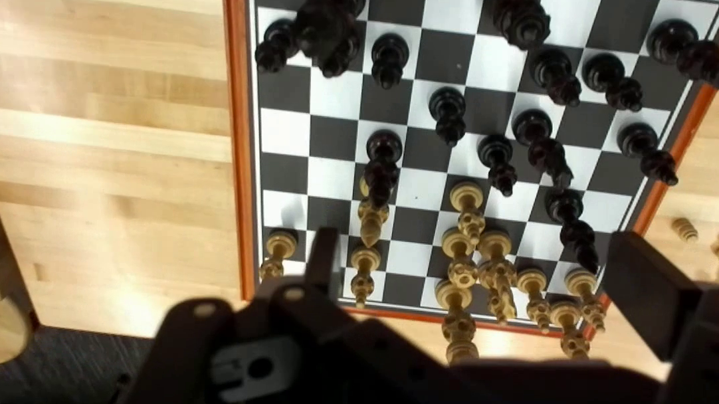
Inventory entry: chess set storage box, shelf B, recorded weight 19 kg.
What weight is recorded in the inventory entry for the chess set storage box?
19 kg
What's the z-distance of the board at [236, 153] from the camera in meters? Tell me briefly.
The depth is 0.426 m.
How far away from the viewer does the spot at pixel [489, 66] sit in meters? Tell me briefly.
Maybe 0.357 m.
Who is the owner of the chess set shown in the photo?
The photo does not show who owns the chess set, so I cannot tell.
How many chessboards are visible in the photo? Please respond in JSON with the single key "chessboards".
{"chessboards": 1}
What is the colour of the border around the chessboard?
Reddish-orange
How much farther into the scene does the spot at pixel [453, 310] lie than the spot at pixel [472, 25] in meters? Tell me briefly.
I'd say 0.112 m.
hey which is further back, the spot at pixel [344, 325] or the spot at pixel [513, 30]
Tell me briefly.
The spot at pixel [513, 30] is the more distant one.
